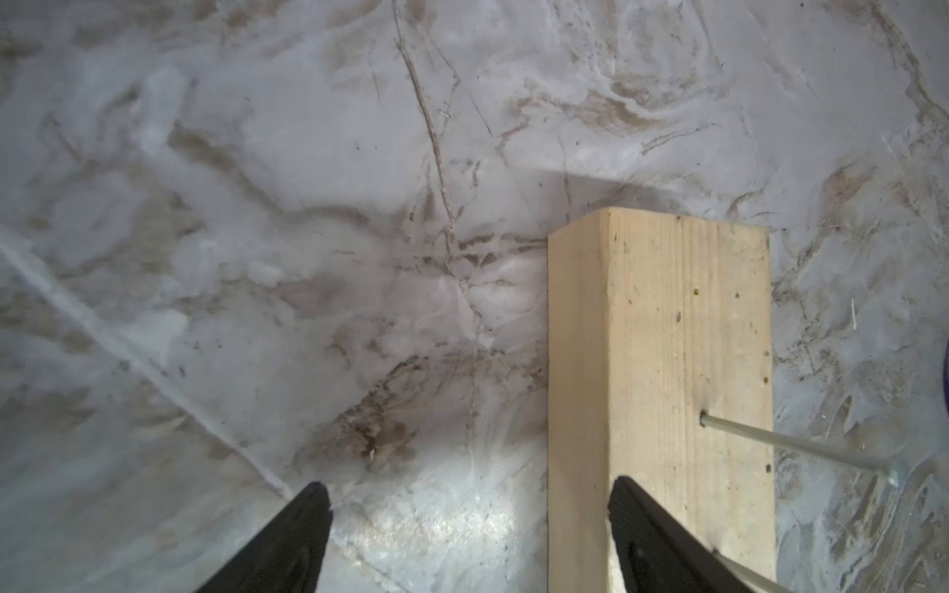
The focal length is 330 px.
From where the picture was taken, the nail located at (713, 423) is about thirteen centimetres away.
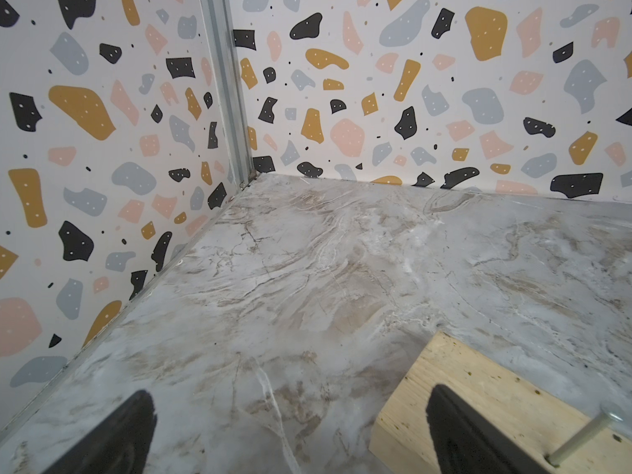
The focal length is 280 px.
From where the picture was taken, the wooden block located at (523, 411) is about fifteen centimetres away.
